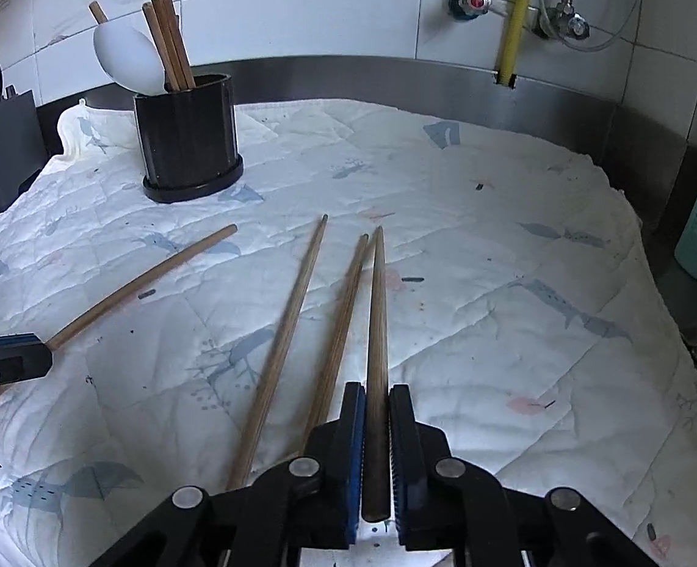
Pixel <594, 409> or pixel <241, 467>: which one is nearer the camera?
Pixel <241, 467> is the nearer one.
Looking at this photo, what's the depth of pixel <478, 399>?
I'd estimate 17.3cm.
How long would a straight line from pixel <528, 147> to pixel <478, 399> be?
I get 38.7cm.
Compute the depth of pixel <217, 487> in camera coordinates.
That's 13.6cm.
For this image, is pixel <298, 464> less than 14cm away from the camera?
Yes
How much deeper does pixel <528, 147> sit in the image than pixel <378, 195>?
Around 8.1cm deeper.
